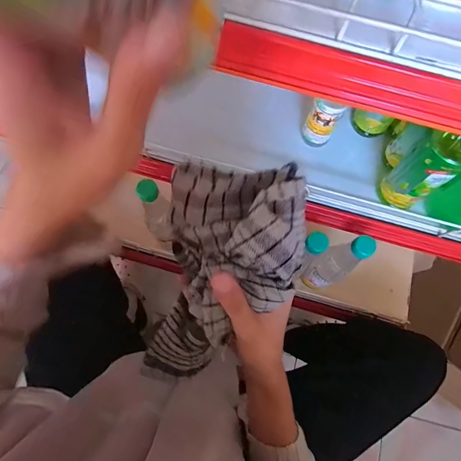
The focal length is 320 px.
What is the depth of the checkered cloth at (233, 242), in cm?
23.3
